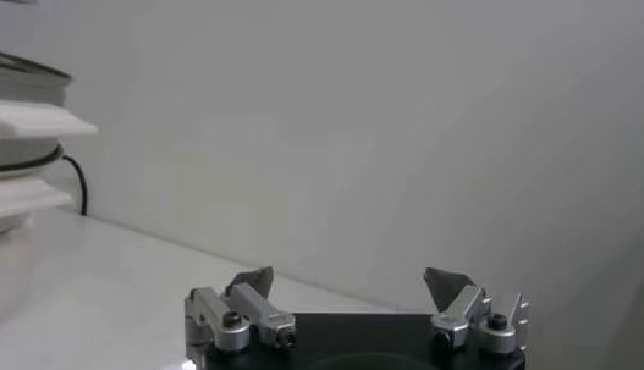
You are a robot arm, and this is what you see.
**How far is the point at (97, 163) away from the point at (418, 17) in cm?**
Around 52.7 cm

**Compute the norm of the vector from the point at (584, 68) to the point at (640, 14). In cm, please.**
Around 9.1 cm

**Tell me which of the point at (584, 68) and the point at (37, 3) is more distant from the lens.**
The point at (37, 3)

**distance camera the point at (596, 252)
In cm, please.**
Around 54.8 cm

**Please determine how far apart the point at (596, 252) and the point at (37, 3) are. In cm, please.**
Around 89.5 cm

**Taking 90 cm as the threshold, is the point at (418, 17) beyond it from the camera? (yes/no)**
No

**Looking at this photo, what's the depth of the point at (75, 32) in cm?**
Around 60.5 cm

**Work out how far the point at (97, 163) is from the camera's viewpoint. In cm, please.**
Around 63.1 cm

